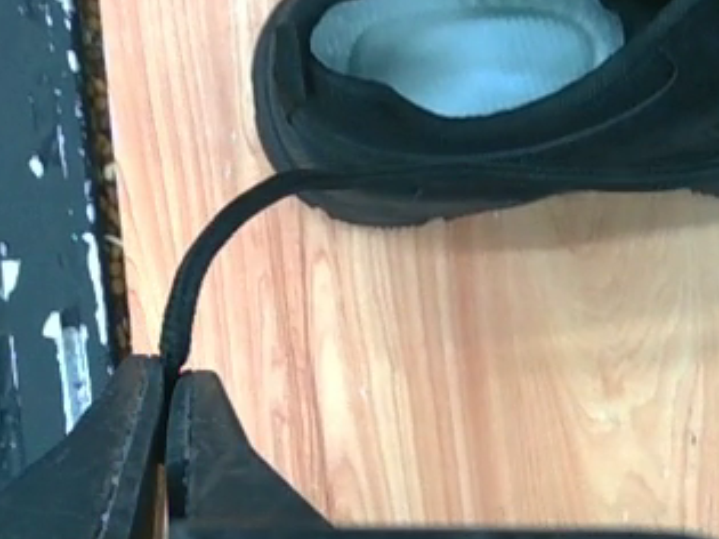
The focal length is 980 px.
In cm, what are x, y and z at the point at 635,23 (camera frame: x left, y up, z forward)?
(-7.4, 6.7, 28.3)

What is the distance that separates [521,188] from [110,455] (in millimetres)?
209

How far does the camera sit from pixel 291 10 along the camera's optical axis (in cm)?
27.0

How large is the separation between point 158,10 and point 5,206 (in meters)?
0.10

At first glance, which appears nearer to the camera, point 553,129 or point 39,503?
point 39,503

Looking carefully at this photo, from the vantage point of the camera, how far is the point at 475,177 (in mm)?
281

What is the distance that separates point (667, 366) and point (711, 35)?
138 millimetres

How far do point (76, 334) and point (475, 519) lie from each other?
6.46 inches

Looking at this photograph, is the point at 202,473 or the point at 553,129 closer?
the point at 202,473

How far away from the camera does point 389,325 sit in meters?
0.36

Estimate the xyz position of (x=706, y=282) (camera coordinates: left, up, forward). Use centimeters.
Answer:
(-11.5, -0.4, 35.3)

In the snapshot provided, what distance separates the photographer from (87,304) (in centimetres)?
36.9

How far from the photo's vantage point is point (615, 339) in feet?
1.17

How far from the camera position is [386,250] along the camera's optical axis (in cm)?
36.0

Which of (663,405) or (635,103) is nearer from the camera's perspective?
(635,103)

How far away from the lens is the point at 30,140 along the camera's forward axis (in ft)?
1.21

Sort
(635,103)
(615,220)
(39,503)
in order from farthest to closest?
1. (615,220)
2. (635,103)
3. (39,503)

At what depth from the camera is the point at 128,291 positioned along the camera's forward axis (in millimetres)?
367

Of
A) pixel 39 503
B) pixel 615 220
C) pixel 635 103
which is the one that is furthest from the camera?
pixel 615 220

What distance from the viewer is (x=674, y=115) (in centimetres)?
26.9

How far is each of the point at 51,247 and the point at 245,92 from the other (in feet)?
0.32

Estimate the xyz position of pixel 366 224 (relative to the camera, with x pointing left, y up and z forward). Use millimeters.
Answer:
(-1, 16, 353)

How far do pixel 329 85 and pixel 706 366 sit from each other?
0.18 metres
